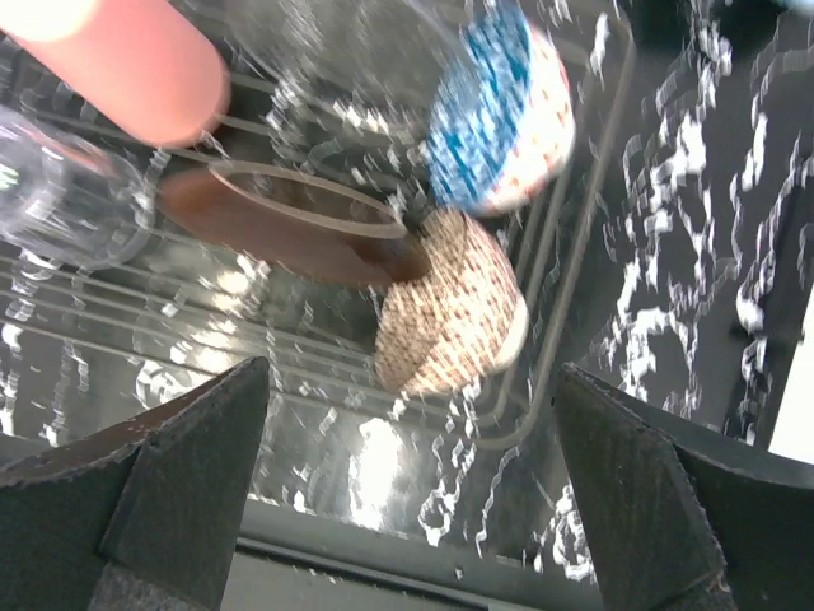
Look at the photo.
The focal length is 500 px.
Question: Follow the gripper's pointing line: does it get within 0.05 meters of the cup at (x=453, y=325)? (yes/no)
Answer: No

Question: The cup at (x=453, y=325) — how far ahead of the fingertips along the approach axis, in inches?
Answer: 3.1 inches more.

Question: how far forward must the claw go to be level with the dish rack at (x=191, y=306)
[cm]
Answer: Roughly 16.3 centimeters ahead of the tips.

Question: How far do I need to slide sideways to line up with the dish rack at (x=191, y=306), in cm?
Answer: Should be 16.4 centimeters to the left.

